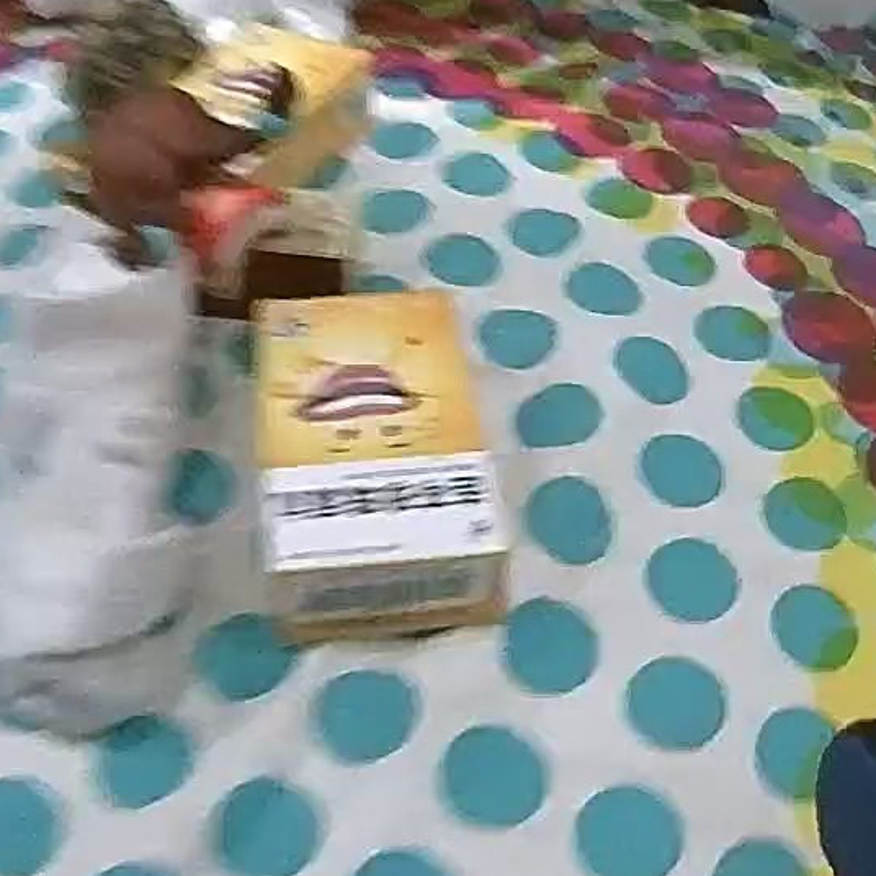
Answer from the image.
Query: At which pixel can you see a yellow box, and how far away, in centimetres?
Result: <379, 460>, 22.3 centimeters
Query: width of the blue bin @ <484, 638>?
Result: Not in the image
